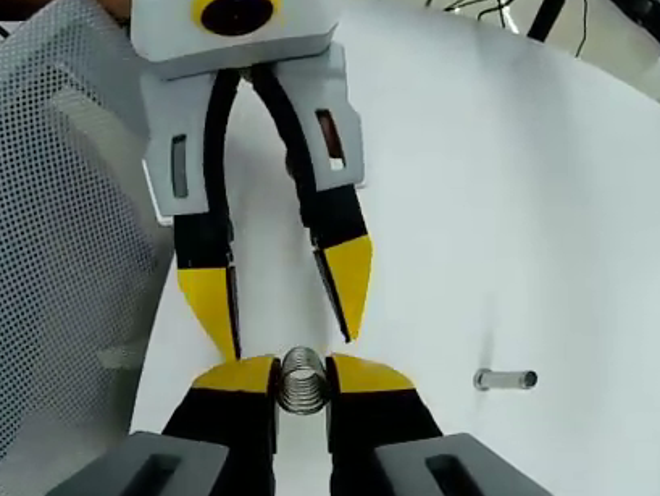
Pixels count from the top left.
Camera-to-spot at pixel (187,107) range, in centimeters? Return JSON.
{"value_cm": 11.9}
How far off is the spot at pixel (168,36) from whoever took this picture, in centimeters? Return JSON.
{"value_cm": 8.3}
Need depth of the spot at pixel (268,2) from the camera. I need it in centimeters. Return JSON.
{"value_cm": 7.9}
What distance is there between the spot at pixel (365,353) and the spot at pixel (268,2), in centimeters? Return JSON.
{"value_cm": 20.2}
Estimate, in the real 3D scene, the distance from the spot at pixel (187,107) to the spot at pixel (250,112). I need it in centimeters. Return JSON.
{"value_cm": 17.8}
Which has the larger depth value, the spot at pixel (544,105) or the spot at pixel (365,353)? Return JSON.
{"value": "spot at pixel (544,105)"}
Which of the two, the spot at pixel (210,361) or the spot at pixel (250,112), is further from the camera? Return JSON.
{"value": "spot at pixel (250,112)"}
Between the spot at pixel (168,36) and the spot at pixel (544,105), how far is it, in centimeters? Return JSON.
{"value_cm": 40.0}
